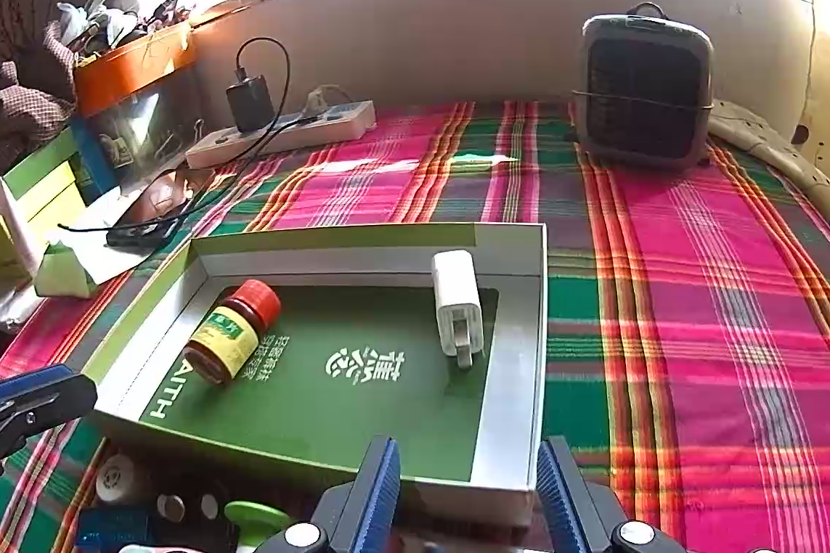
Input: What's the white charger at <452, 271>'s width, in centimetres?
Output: ~1.9 centimetres
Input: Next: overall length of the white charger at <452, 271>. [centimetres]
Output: ~5.7 centimetres
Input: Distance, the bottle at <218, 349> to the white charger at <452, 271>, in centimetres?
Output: ~12.4 centimetres
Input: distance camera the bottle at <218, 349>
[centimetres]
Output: ~20.1 centimetres
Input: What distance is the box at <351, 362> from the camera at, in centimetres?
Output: ~22.0 centimetres
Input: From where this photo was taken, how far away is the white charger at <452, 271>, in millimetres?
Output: ~207 millimetres
